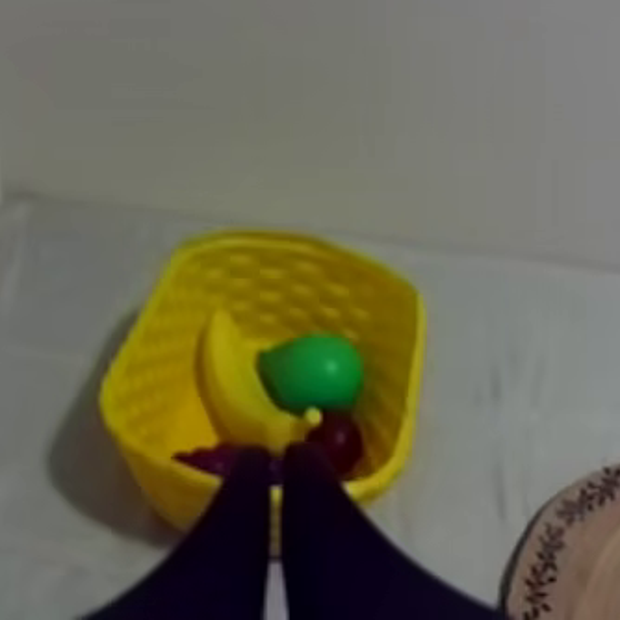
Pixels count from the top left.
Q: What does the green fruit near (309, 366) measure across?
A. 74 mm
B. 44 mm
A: A
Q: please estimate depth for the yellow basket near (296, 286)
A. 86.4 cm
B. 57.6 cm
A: B
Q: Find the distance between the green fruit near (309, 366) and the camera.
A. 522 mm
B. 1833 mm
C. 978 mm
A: A
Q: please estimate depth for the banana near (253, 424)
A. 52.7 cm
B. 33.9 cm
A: A
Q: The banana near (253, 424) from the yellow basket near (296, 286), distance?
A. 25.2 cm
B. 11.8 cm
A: B
